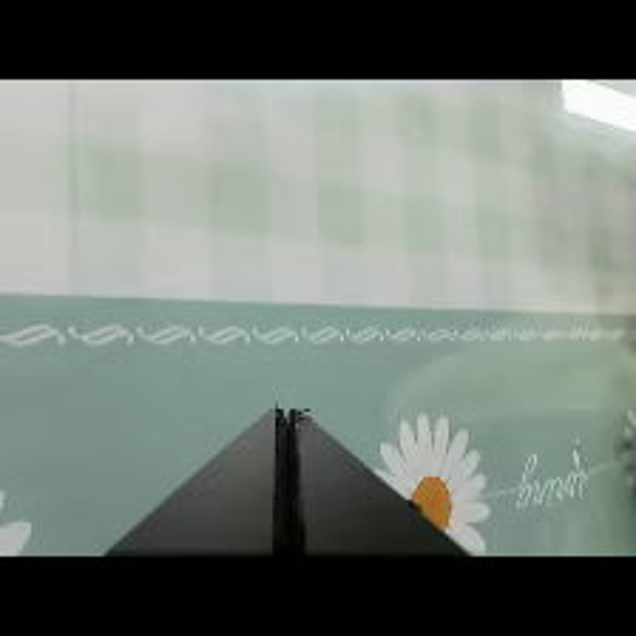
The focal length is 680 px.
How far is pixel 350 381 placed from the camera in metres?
0.42

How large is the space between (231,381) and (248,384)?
0.01 m

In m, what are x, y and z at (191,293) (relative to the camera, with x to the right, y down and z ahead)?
(-0.056, -0.019, 0.362)

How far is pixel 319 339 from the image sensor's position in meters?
0.41

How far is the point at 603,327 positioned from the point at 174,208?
1.359ft

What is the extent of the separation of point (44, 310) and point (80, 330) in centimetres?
1.9

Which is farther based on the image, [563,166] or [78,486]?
[563,166]

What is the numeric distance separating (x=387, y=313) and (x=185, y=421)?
6.34 inches

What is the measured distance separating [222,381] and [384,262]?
147mm

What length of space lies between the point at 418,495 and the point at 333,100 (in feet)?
0.86

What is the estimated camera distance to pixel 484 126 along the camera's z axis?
0.53 metres

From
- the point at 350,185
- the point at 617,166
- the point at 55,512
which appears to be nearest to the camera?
the point at 55,512

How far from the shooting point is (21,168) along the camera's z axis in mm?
314

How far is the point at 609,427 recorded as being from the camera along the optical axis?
0.58 meters

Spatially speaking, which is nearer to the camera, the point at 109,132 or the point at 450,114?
the point at 109,132

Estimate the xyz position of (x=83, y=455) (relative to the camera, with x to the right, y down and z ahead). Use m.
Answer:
(-0.099, 0.059, 0.319)

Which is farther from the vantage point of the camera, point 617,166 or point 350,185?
point 617,166

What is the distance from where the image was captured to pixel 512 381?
515 millimetres

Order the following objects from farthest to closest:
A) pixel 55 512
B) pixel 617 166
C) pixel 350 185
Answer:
pixel 617 166 > pixel 350 185 > pixel 55 512

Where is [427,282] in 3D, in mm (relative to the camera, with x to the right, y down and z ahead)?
(90, -32, 472)

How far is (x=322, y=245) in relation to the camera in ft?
1.38

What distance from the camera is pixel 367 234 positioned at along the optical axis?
0.44m

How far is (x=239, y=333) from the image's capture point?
0.38 m
